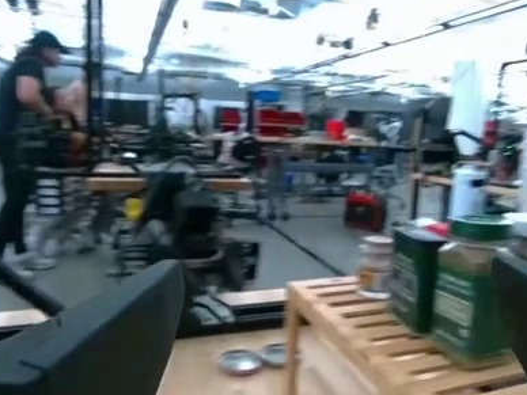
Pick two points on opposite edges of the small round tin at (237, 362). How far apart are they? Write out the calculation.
Physical size ≈ 6.0 cm
Edges: (219, 362), (261, 362)
Size in pixels = 261 − 219 = 42 px
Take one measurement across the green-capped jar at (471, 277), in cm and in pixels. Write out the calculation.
Physical size ≈ 10.7 cm
Edges: (470, 365), (472, 216)
Size in pixels = √((472 − 470)² + (365 − 216)²) = 149 px
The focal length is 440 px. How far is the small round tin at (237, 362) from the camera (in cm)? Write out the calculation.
Distance = focal length × physical size ÷ size in pixels = 440 × 6.0 ÷ 42 = 62.9 cm
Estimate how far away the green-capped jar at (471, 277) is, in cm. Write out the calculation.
Distance = focal length × physical size ÷ size in pixels = 440 × 10.7 ÷ 149 = 31.6 cm
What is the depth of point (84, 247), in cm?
350.2
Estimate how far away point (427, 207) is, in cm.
451.0
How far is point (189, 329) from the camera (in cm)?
71.1
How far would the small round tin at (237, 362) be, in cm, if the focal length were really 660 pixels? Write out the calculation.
Distance = focal length × physical size ÷ size in pixels = 660 × 6.0 ÷ 42 = 94.3 cm
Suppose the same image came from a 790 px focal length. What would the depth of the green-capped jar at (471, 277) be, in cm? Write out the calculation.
Distance = focal length × physical size ÷ size in pixels = 790 × 10.7 ÷ 149 = 56.7 cm
